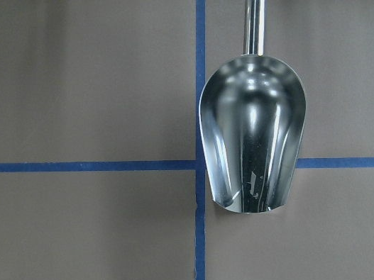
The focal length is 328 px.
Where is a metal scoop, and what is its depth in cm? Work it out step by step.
Position in the image: (252, 135)
Opposite edges: (199, 106), (305, 106)
Size in the image = 305 − 199 = 106 px
Actual size ≈ 9.6 cm
Depth = focal length × actual size / size in the image = 328 × 9.6 / 106 = 29.7 cm
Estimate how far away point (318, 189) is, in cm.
32.7
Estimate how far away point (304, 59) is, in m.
0.338
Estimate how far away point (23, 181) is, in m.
0.352
